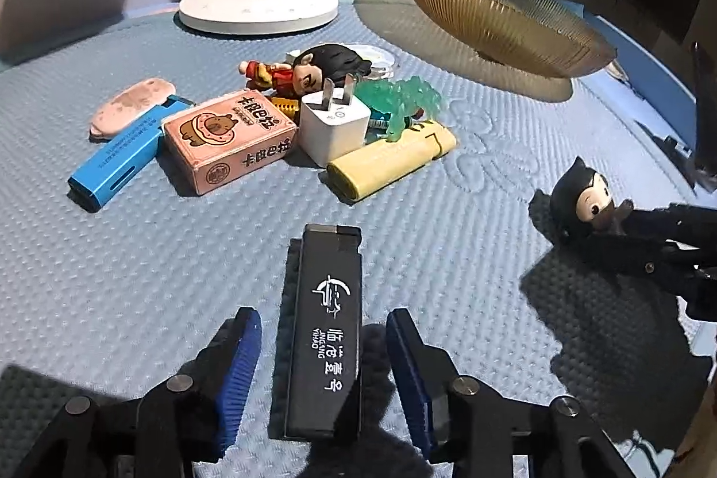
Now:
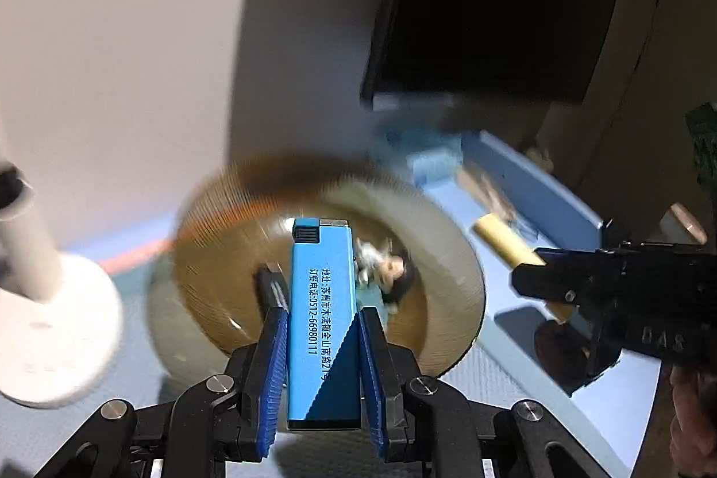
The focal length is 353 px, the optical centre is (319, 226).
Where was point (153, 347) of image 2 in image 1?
[364, 25]
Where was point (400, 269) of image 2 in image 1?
hidden
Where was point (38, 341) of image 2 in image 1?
[256, 3]
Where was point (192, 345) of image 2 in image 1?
[400, 30]
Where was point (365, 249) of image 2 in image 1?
hidden
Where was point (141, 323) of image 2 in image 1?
[352, 15]
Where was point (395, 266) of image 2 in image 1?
hidden
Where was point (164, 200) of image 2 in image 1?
out of view
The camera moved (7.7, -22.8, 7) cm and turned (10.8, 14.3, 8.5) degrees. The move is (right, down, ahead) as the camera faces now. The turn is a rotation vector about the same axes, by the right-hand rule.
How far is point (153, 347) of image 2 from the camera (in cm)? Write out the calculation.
Same point in image 1: (364, 25)
Lens distortion: too large to triangulate
Depth by eye ≈ 25.2 cm
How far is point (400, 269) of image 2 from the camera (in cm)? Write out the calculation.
Same point in image 1: hidden, so can't triangulate
Depth by eye ≈ 31.6 cm
